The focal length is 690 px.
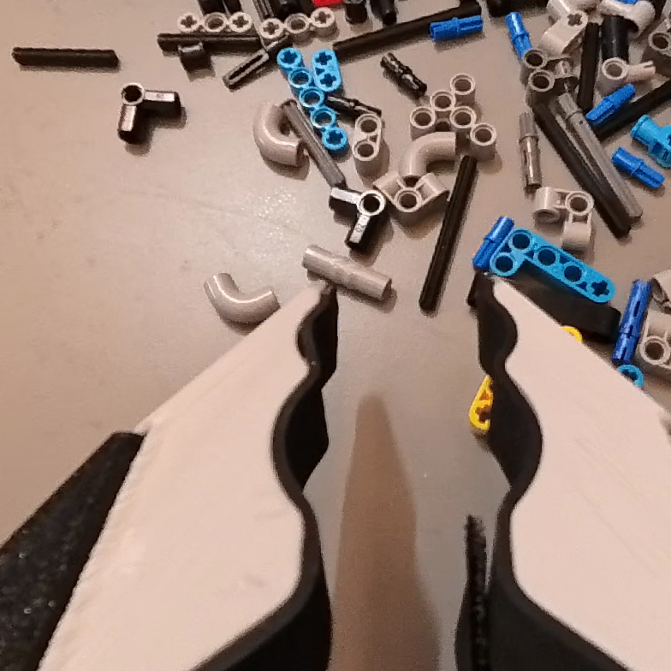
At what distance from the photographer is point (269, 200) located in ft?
0.663

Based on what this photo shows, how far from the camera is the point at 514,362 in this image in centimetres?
10.4

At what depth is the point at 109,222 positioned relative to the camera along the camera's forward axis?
20.7 cm

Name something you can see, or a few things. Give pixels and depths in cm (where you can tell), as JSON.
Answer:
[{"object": "grey pin", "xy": [347, 272]}, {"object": "blue beam", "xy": [549, 261], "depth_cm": 18.1}]

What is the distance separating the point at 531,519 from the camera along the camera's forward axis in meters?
0.077

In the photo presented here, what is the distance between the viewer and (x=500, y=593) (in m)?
0.070

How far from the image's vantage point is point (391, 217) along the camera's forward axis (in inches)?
7.65
